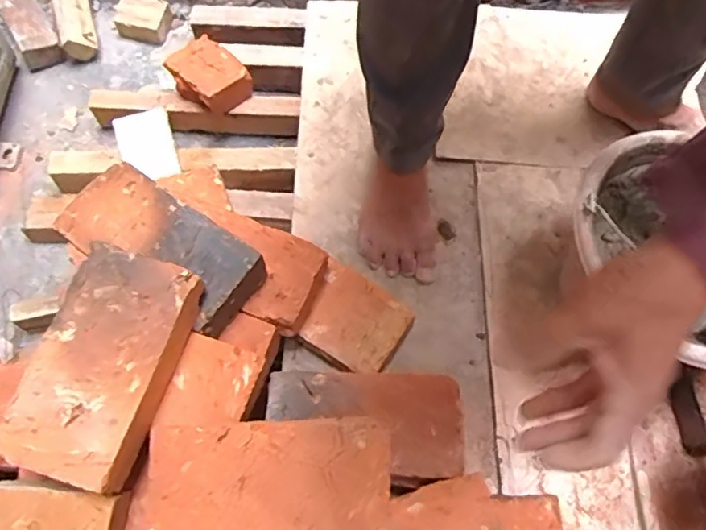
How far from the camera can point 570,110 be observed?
83.9 cm

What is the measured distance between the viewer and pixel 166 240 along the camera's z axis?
21.89 inches

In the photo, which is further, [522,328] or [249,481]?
[522,328]

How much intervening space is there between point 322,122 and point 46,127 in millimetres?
413

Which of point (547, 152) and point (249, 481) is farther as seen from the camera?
point (547, 152)

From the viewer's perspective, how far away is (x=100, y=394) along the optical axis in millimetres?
452

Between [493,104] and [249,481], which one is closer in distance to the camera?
[249,481]

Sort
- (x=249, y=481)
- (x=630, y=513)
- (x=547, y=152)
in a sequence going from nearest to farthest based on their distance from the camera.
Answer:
(x=249, y=481) < (x=630, y=513) < (x=547, y=152)

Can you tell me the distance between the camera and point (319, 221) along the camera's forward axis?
75.1cm

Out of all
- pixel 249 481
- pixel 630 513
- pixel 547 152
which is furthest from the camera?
pixel 547 152

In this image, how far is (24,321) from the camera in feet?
2.255

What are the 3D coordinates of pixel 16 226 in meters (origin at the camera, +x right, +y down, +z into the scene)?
(-0.459, -0.052, 0.786)

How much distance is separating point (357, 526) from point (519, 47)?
0.745 metres

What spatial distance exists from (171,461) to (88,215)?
26.6 cm

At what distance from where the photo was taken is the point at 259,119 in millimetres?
847

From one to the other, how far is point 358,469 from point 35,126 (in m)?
0.716

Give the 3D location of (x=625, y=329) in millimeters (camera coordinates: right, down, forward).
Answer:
(148, 35, 305)

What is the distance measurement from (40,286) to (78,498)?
394 millimetres

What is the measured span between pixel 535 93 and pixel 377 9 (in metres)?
0.399

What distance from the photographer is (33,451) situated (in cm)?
43.5

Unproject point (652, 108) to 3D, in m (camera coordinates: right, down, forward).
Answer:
(0.394, -0.206, 0.743)

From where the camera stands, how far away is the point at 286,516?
0.445 m

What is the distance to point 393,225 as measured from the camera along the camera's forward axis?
0.720 m
